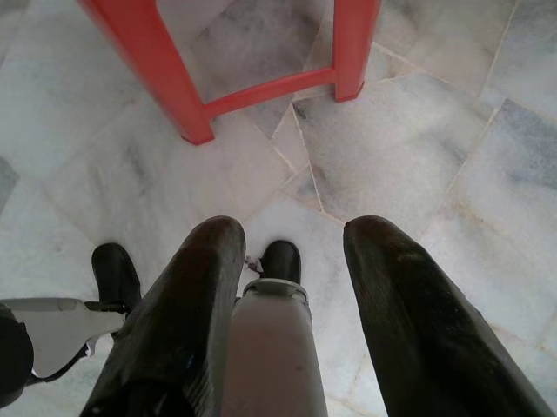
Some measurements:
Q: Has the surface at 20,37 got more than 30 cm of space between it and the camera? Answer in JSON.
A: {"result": true}
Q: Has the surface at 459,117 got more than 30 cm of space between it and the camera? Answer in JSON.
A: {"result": true}
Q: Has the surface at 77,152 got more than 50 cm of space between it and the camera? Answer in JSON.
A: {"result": true}
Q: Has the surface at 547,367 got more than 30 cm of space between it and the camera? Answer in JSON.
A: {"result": true}
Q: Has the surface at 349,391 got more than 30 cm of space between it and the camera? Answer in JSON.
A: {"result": true}
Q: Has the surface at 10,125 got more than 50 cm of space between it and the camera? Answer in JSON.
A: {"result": true}
